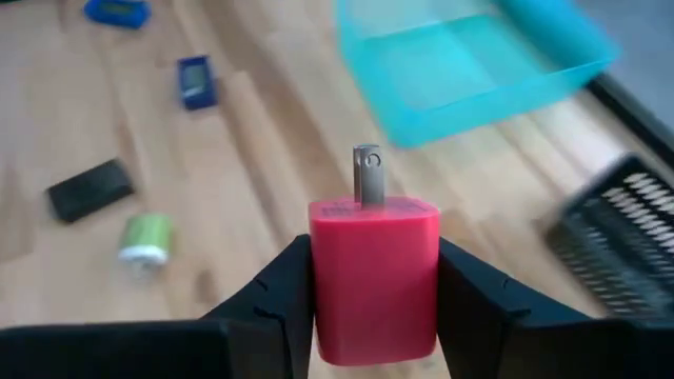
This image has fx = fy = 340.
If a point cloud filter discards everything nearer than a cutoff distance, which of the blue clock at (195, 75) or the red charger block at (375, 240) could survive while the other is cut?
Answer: The blue clock.
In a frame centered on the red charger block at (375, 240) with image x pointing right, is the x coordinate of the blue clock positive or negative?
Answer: Negative.
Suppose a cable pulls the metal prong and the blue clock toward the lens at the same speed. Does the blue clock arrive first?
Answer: No.
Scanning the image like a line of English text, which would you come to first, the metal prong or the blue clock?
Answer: The blue clock.
